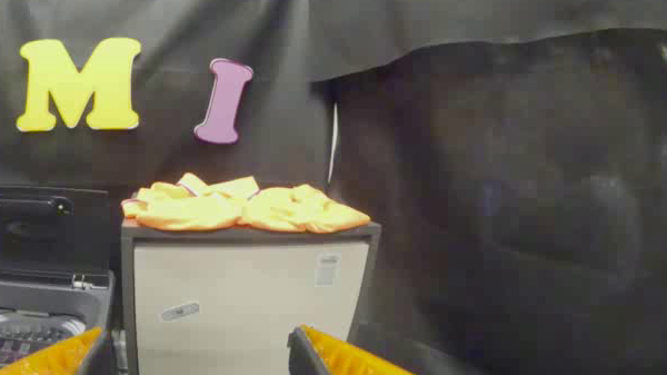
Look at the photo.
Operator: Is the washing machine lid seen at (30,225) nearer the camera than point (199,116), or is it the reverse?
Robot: the washing machine lid seen at (30,225)
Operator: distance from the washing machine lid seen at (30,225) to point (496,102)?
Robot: approx. 101.0 centimetres
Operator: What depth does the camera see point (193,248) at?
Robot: approx. 44.0 centimetres
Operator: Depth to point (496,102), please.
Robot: approx. 67.9 centimetres
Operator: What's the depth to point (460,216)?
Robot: approx. 77.3 centimetres
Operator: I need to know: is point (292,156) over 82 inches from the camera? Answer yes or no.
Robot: no
